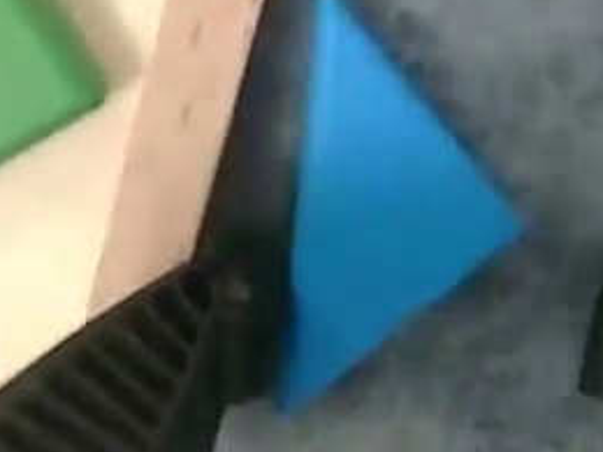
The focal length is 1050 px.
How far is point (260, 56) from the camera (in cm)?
11.6
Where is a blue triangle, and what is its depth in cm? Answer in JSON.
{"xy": [381, 181], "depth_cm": 11.3}
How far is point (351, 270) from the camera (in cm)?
11.6
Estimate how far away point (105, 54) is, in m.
0.112
